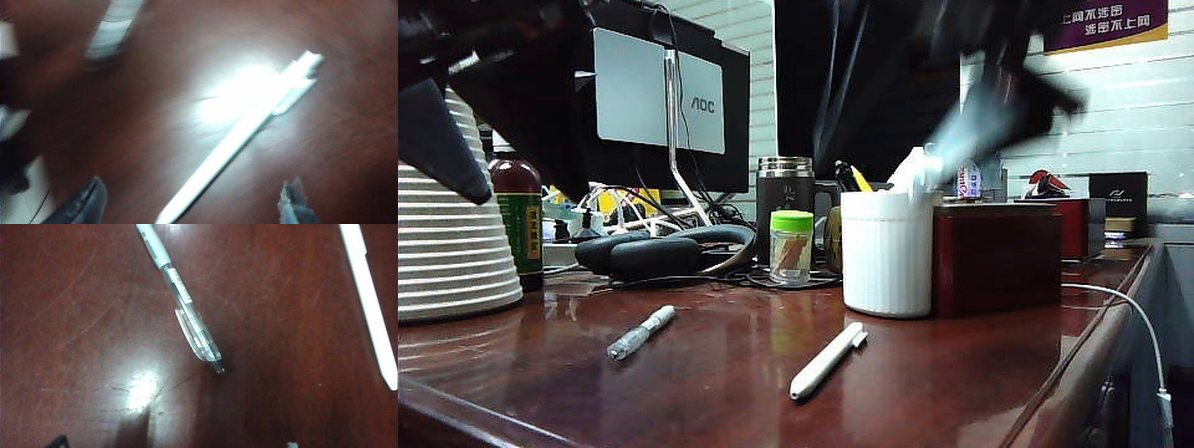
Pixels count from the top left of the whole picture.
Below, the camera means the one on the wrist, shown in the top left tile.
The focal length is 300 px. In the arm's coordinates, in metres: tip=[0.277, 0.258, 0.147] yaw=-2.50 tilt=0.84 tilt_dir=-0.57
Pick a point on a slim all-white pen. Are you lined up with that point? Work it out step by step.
Slim all-white pen: pixel (235, 141)
Spot straight below the gripper: (266, 165)
Error right in the image: about -0.018 m
Error up in the image: about 0.014 m
Image right, in the arm's axes = (cos(yaw), sin(yaw)) = (cos(-2.50), sin(-2.50)) = (-0.801, -0.598)
Image up, in the arm's axes = (-sin(yaw), cos(yaw)) = (0.598, -0.801)
Move = error right * image right + error up * image up = -0.018 * (-0.801, -0.598) + 0.014 * (0.598, -0.801) = (0.023, 0.000) m
Target = tip + move = (0.277, 0.258) + (0.023, 0.000) = (0.300, 0.258) m
Length of the move = sqrt(0.023^2 + 0.000^2) = 0.023 m
Lined up (within 0.02 m)? 0.023 >= 0.02, so no
